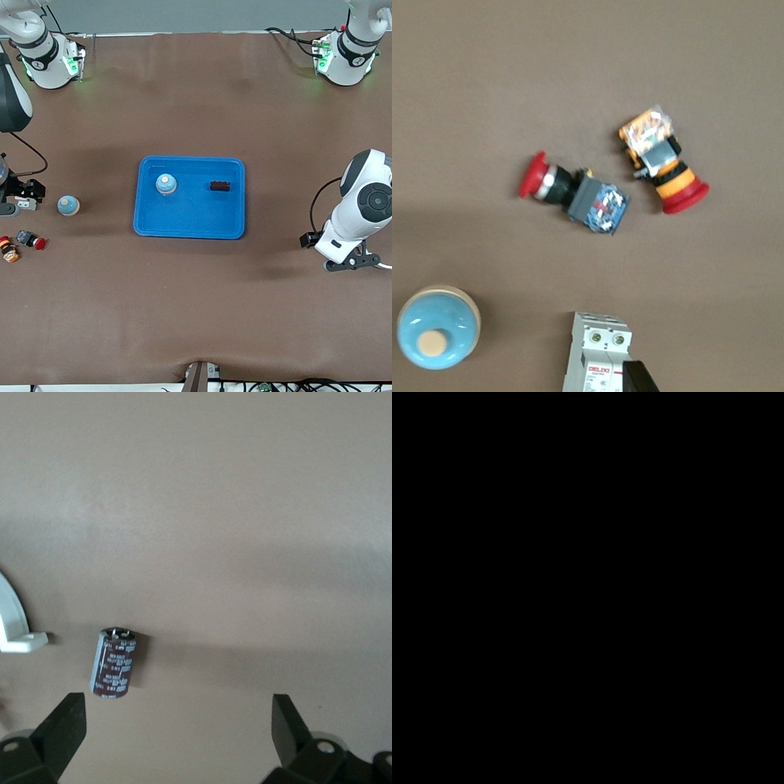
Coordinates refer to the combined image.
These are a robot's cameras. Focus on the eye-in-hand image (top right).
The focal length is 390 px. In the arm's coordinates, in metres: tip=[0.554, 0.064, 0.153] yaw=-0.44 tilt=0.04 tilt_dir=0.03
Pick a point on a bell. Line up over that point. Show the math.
Bell: at (439, 327)
Going straight down, the gripper lands at: (510, 279)
Gap right in the picture: about -0.052 m
Gap up in the picture: about -0.025 m
Picture right, in the arm's axes = (cos(yaw), sin(yaw)) = (cos(-0.44), sin(-0.44)) = (0.905, -0.426)
Picture up, in the arm's axes = (-sin(yaw), cos(yaw)) = (0.426, 0.905)
Move = gap right * picture right + gap up * picture up = -0.052 * (0.905, -0.426) + (-0.025) * (0.426, 0.905) = (-0.058, 0.000) m
New position = tip + move = (0.554, 0.064) + (-0.058, 0.000) = (0.496, 0.064) m
Distance to move = sqrt((-0.058)^2 + 0.000^2) = 0.058 m
Lined up before moving (within 0.02 m)? 0.058 >= 0.02, so no
